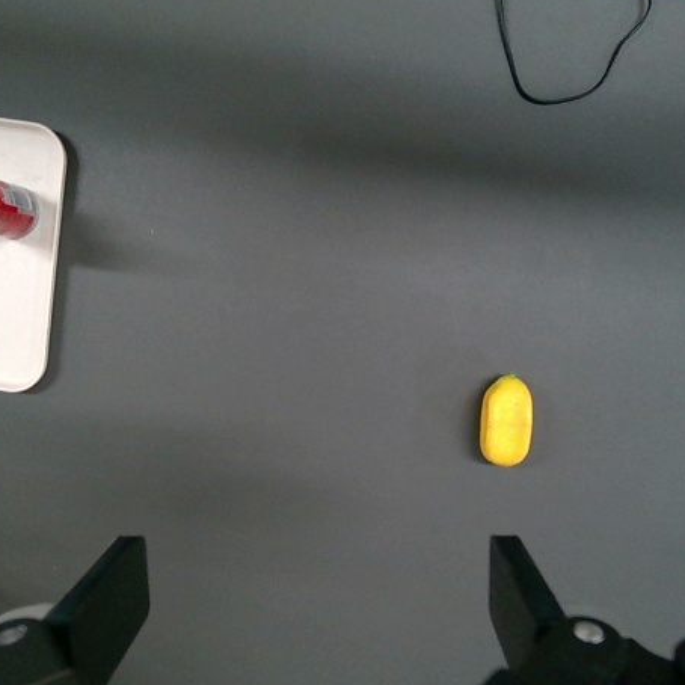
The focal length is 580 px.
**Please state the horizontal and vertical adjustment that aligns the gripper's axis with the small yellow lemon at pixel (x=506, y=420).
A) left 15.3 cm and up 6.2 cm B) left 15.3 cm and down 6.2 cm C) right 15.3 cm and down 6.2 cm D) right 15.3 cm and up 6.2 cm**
C

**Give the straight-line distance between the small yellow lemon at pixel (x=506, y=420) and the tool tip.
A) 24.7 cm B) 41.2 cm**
B

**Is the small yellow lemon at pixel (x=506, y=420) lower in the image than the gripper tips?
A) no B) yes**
A

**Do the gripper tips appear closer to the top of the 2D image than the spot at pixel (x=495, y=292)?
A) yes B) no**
B

